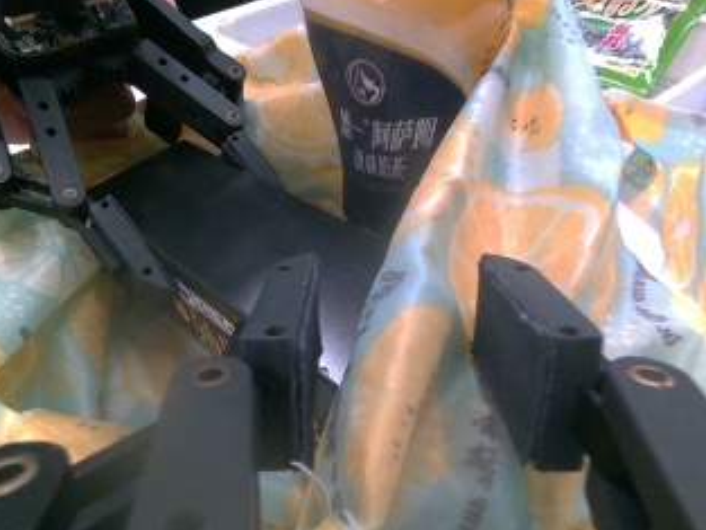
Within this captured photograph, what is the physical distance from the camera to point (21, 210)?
0.17m

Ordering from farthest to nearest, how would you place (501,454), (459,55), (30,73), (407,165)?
1. (30,73)
2. (407,165)
3. (459,55)
4. (501,454)

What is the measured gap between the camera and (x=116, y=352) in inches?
7.82

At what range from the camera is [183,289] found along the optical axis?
16.9 centimetres

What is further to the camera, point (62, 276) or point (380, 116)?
point (62, 276)

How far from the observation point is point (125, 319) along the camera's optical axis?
0.681 ft

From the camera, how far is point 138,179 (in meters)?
0.20

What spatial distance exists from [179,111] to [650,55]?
25.6 centimetres

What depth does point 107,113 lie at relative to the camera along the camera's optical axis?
0.674 feet

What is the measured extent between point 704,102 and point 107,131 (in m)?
0.31

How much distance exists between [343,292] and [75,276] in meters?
0.11

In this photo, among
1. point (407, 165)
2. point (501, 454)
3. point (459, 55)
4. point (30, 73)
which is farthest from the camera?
point (30, 73)

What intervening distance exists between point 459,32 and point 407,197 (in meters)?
0.05

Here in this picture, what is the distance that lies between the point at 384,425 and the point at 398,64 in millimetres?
91

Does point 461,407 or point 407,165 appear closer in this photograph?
point 461,407

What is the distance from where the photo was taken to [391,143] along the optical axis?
0.14 metres

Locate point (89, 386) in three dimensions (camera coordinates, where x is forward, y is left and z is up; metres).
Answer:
(0.182, 0.098, -0.045)

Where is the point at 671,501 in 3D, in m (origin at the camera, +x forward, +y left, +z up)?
(0.049, -0.032, -0.024)

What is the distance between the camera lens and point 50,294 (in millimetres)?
169

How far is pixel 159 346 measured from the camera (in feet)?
0.65

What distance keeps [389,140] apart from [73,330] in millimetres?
137

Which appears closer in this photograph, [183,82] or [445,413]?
[445,413]

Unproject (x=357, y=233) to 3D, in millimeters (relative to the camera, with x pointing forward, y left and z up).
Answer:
(163, -2, 10)
